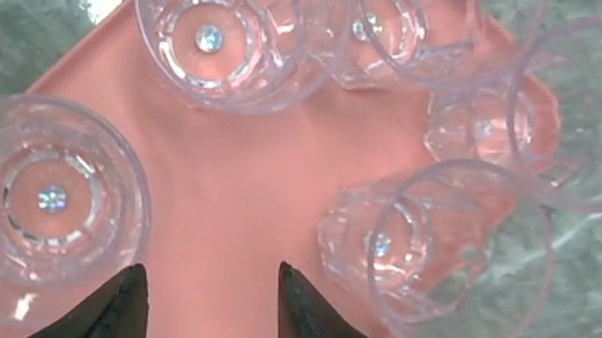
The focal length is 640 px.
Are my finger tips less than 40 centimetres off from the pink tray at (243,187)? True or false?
True
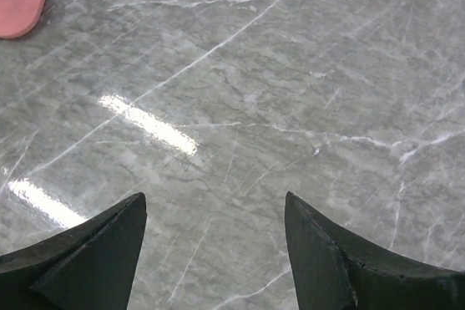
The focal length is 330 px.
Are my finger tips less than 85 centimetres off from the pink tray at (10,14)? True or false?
True
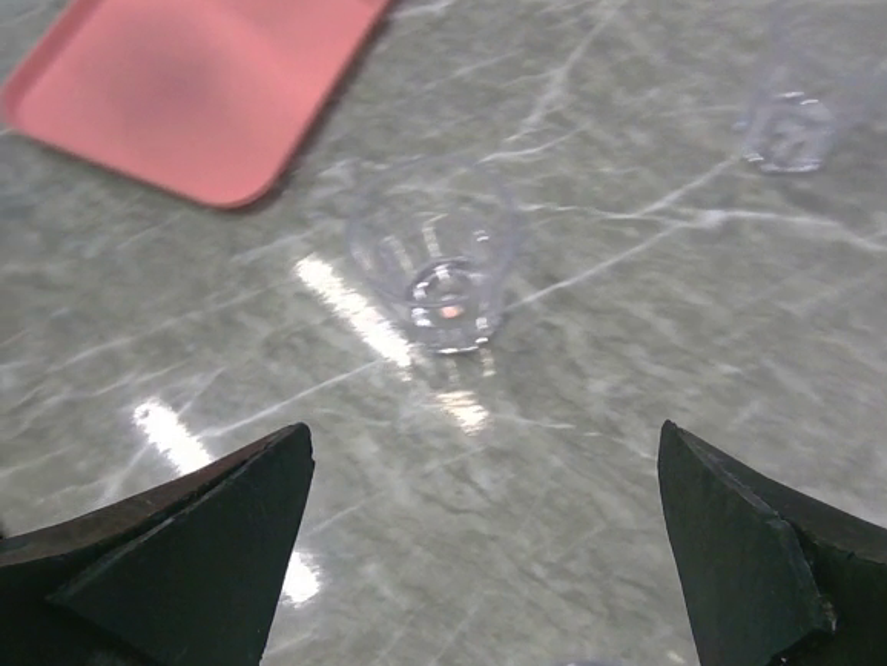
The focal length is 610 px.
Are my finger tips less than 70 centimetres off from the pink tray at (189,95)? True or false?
True
